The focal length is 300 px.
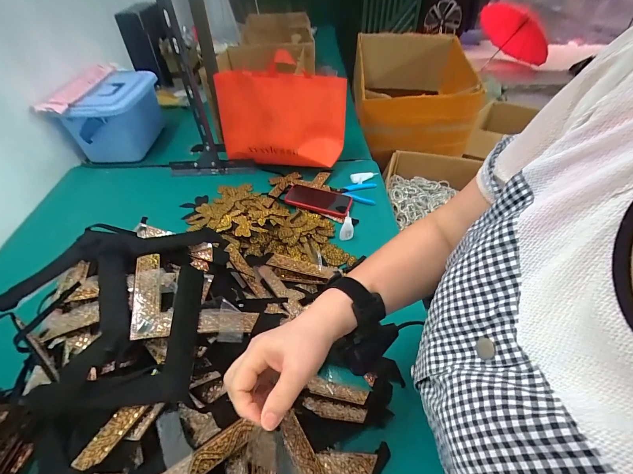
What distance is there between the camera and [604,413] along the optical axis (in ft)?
0.481

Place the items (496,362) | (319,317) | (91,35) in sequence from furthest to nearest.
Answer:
(91,35), (319,317), (496,362)

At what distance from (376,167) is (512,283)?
0.684m

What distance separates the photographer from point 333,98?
723mm

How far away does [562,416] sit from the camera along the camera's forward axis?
15.4cm

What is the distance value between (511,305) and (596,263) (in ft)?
0.177

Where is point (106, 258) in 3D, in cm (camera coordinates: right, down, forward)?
(-29.2, 3.0, 42.0)

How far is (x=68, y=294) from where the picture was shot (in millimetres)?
396

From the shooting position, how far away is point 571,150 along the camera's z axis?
0.201 m

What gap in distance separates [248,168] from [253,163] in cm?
2.1

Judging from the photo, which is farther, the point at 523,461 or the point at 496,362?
the point at 496,362

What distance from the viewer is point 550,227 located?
0.196 m

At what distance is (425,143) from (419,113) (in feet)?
0.397

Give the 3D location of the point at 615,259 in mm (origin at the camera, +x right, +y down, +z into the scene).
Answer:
(164, 12, 165)

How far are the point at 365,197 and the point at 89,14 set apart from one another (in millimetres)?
1185

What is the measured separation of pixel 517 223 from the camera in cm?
21.1

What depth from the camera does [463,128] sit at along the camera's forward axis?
3.400ft

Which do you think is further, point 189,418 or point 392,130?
point 392,130

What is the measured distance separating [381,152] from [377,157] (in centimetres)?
2.3

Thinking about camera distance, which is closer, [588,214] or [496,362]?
[588,214]

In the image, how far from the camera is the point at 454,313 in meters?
0.238

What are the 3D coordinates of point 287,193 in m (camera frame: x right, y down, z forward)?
(-0.075, -0.111, 0.776)

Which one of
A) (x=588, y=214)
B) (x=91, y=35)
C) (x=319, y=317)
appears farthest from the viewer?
(x=91, y=35)
